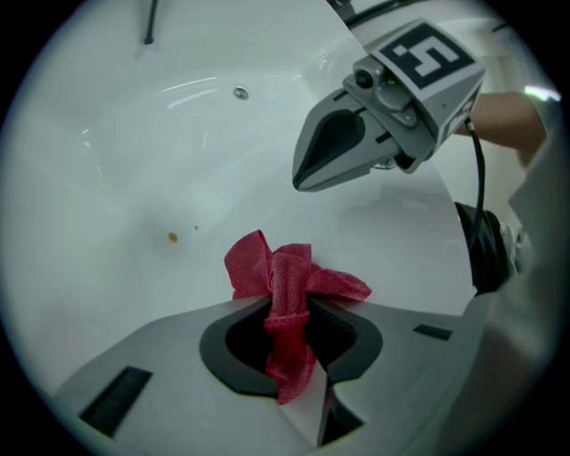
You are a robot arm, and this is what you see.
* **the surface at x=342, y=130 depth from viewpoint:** 9.6 cm
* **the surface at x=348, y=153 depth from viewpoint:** 9.0 cm
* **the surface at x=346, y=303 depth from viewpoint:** 7.3 cm
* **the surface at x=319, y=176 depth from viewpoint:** 10.6 cm
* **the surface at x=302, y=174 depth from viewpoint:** 11.5 cm
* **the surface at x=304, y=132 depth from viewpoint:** 10.7 cm
